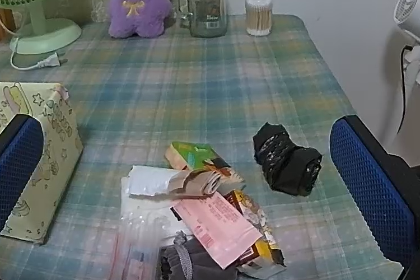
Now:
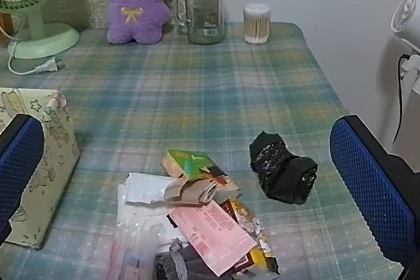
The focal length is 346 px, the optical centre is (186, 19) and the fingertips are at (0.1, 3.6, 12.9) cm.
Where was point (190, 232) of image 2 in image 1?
[194, 224]
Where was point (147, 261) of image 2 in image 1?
[151, 254]
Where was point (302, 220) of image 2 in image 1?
[307, 212]
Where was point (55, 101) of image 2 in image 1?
[57, 94]
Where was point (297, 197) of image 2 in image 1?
[301, 188]
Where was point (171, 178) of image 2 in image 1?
[174, 171]
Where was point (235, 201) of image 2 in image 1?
[239, 193]
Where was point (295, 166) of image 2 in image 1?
[299, 157]
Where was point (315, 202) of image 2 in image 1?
[320, 193]
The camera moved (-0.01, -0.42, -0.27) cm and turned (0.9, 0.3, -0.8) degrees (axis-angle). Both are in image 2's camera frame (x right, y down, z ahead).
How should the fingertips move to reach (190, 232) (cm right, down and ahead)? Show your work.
In image 1: (194, 224)
Lens distortion: too large to triangulate
Depth by eye ~ 24.6 cm
Right of the camera ~ 0.3 cm
Down from the camera ~ 17.5 cm
From the fingertips = (right, down, depth) - fingertips = (0.3, 17.5, 24.6) - (0.1, 3.6, 12.9) = (0.2, 13.9, 11.7) cm
Between the fingers? no
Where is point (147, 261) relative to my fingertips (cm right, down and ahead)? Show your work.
In image 1: (151, 254)
Lens distortion: too large to triangulate
Depth by eye ~ 22.7 cm
Right of the camera ~ -3.1 cm
Down from the camera ~ 19.4 cm
From the fingertips = (right, down, depth) - fingertips = (-3.1, 19.4, 22.7) - (0.1, 3.6, 12.9) = (-3.2, 15.8, 9.8) cm
Between the fingers? no
